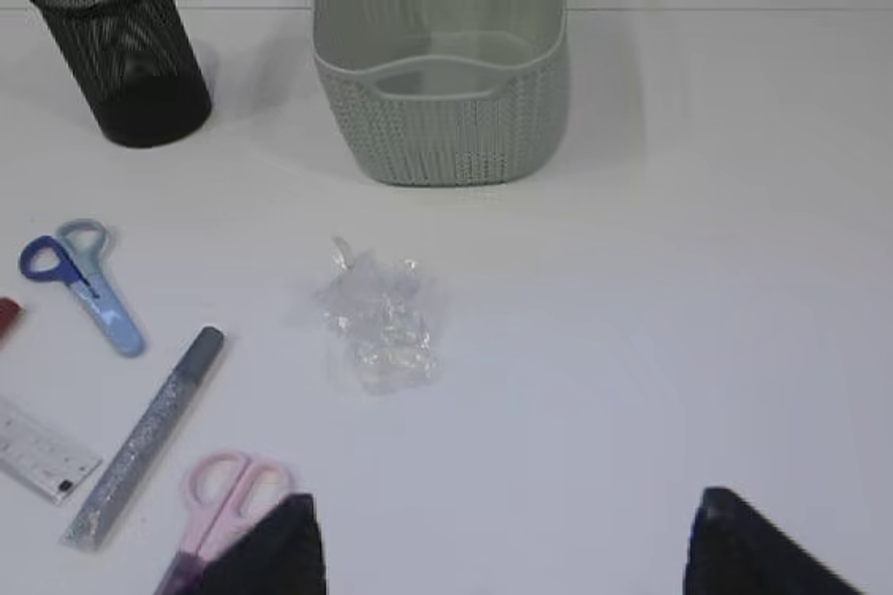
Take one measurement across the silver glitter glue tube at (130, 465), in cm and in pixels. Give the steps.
True span ≈ 12.8 cm
Opposite edges: (77, 546), (220, 333)
Span in the image = √((220 - 77)² + (546 - 333)²) = 257 px
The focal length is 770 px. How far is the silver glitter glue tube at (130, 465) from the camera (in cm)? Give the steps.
Depth = focal length × true span / span in the image = 770 × 12.8 / 257 = 38.4 cm
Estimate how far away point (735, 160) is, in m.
0.520
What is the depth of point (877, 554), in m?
0.355
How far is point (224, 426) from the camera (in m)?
0.407
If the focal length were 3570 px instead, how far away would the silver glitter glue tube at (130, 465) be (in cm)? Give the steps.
Depth = focal length × true span / span in the image = 3570 × 12.8 / 257 = 177.8 cm
